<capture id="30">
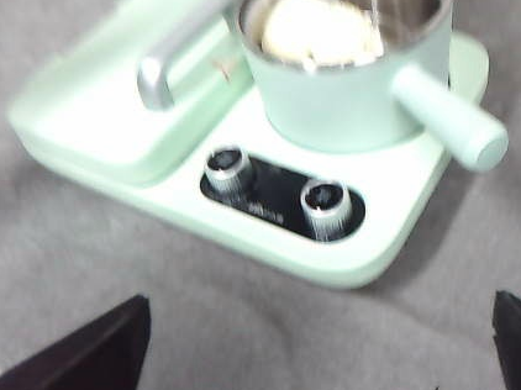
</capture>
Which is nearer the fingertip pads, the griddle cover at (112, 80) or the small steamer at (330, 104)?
the small steamer

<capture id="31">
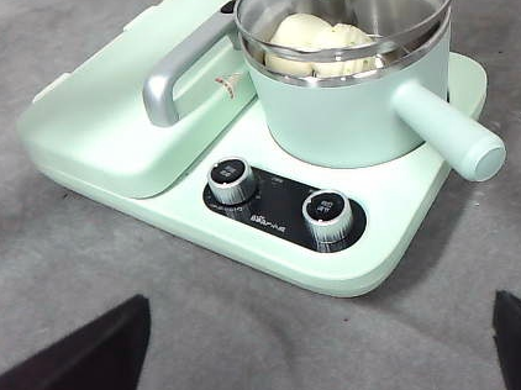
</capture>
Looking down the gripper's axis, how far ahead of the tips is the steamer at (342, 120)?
268mm

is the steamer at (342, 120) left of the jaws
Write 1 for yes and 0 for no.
0

